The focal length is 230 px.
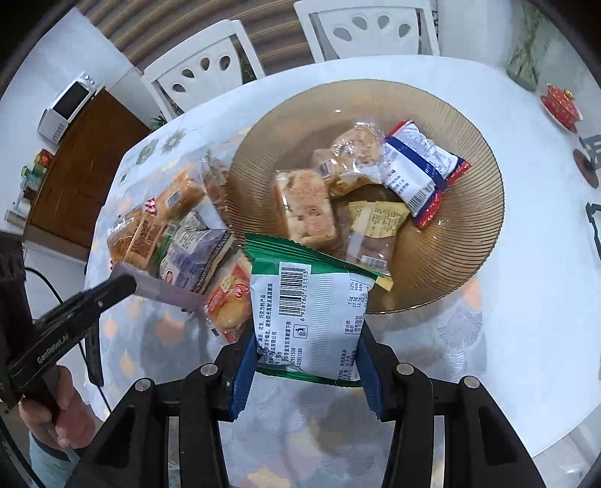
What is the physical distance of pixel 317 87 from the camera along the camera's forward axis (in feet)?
0.727

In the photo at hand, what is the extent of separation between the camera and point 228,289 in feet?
0.763

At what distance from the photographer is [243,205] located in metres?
0.226

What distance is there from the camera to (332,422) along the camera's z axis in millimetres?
196

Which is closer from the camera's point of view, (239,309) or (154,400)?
(154,400)

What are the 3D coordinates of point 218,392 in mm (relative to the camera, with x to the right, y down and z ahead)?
(-29, 44, 68)

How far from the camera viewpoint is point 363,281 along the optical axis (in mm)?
99

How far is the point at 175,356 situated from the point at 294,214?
246 millimetres

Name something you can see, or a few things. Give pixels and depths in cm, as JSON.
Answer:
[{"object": "ribbed amber bowl", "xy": [477, 210], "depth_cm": 16.6}, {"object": "green-and-white snack packet", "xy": [313, 311], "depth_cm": 10.0}]

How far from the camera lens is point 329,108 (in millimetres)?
242

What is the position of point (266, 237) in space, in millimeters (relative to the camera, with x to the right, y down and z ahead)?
(-16, -13, 105)

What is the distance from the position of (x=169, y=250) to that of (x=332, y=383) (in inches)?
10.04

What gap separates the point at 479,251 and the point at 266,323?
168mm

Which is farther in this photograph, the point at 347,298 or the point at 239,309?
the point at 239,309

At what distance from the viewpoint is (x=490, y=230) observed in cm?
14.3

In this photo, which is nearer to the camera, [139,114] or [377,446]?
[377,446]

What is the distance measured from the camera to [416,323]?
0.657 feet
